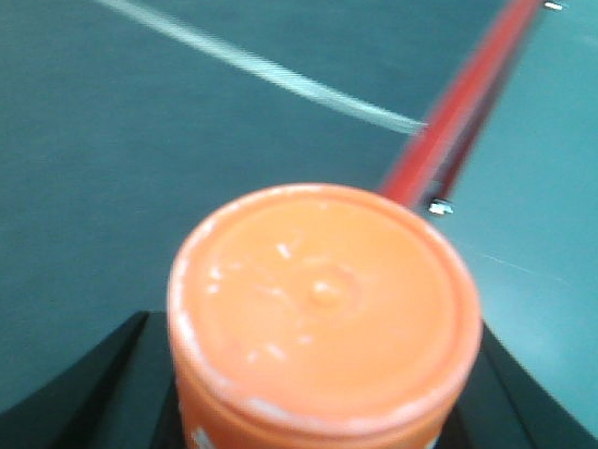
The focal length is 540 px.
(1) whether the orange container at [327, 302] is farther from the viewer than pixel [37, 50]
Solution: no
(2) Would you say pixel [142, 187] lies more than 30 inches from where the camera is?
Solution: no
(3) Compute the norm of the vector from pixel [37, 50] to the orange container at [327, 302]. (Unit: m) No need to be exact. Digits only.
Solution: 0.66
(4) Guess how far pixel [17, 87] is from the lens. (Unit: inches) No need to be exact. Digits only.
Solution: 23
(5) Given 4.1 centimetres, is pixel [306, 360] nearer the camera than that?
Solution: no
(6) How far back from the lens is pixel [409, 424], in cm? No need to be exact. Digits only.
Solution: 7
